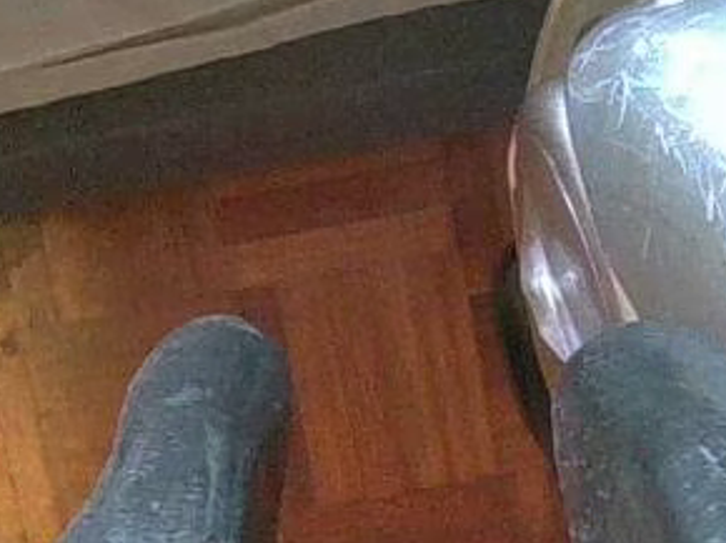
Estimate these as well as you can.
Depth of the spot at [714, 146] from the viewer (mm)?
Somewhere near 124mm.

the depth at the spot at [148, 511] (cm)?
Estimated at 6cm.

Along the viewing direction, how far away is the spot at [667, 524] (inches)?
Somewhere near 3in.

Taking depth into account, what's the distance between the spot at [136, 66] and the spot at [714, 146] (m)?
Around 0.16m.

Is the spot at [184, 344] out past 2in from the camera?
Yes

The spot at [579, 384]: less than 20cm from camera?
Yes

